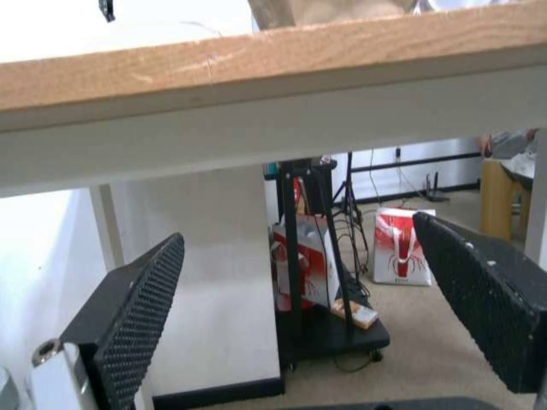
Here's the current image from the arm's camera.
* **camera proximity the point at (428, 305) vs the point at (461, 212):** point at (428, 305)
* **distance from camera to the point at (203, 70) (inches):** 7
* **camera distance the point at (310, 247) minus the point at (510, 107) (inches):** 32
